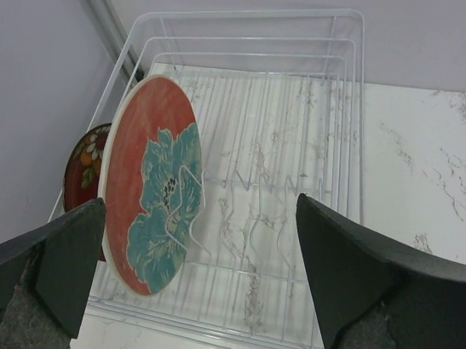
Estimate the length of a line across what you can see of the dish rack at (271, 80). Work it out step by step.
True size ≈ 42.8 cm
Edges: (223, 346), (228, 11)
Size in pixels = sqrt((228 - 223)^2 + (346 - 11)^2) = 335 px
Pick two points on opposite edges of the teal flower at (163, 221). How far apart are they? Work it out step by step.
True size ≈ 17.9 cm
Edges: (150, 290), (181, 132)
Size in pixels = sqrt((181 - 150)^2 + (290 - 132)^2) = 161 px
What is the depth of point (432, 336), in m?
0.062
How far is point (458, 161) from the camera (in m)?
0.416
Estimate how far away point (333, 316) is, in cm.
10.6
